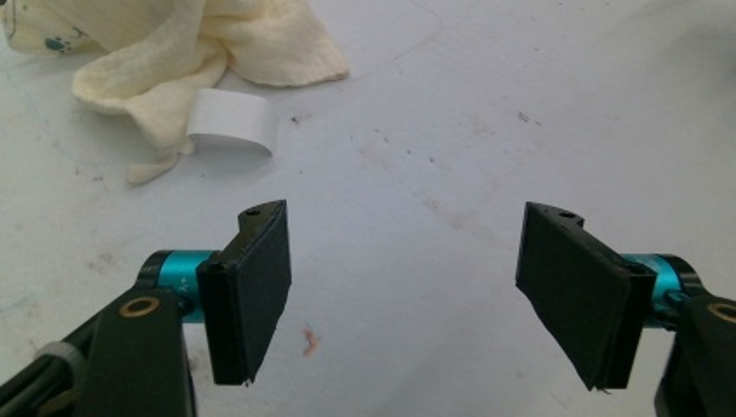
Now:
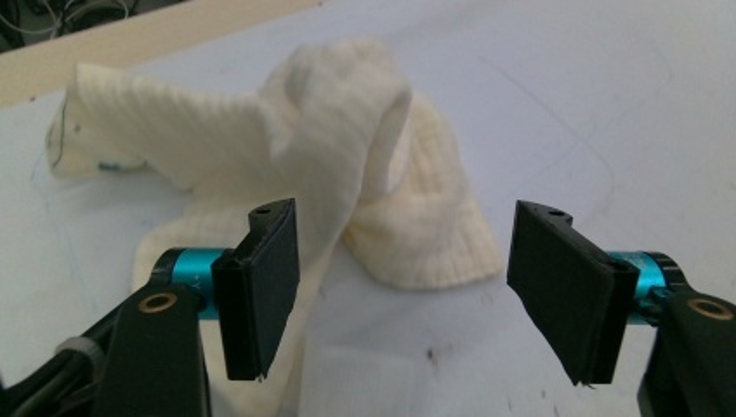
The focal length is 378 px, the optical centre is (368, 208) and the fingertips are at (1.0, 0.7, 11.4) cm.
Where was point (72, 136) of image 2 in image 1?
[21, 12]
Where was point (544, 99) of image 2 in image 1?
out of view
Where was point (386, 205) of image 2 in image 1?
[252, 28]
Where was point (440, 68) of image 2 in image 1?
out of view
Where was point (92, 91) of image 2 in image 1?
out of view
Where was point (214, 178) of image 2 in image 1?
[132, 32]
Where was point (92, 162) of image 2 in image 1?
[40, 37]
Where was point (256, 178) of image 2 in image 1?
[158, 18]
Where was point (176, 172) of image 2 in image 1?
[103, 34]
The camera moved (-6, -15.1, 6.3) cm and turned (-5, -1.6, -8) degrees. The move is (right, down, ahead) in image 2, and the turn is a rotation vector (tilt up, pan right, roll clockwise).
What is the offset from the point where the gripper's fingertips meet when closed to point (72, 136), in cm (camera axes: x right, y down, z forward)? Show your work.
Match in image 1: (21, 12)
Lens distortion: small
Without the rotation = (21, 12) rotated by (5, 1.6, 8) degrees = (55, -75)
Parallax in y = -75 - 136 = -211 px
Pixels from centre = -75 - 208 = -283 px
Depth = (focal length * move down - pixels from centre * move ahead) / parallax = (378 * (-15.1) - (-283) * 6.3) / (-211) = (-5707.8 - (-1782.9)) / (-211) = -3924.9 / (-211) = 18.6 cm
Right of the camera: about -14.8 cm
Down from the camera: about -3.6 cm
Offset = (right, down, depth) - fingertips = (-14.8, -3.6, 18.6) - (1.0, 0.7, 11.4) = (-15.8, -4.3, 7.2) cm
Would closing now pinch that exact spot? no
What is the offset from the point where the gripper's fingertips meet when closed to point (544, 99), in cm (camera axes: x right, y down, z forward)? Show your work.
Match in image 1: out of view, so can't triangulate
Depth: about 26.0 cm
Right of the camera = (x - centre x) * depth / focal length = (544 - 368) * 26.0 / 378 = 12.1 cm
Down from the camera = (y - centre y) * depth / focal length = (99 - 208) * 26.0 / 378 = -7.5 cm
Offset = (right, down, depth) - fingertips = (12.1, -7.5, 26.0) - (1.0, 0.7, 11.4) = (11.1, -8.2, 14.6) cm
Would closing now pinch that exact spot? no
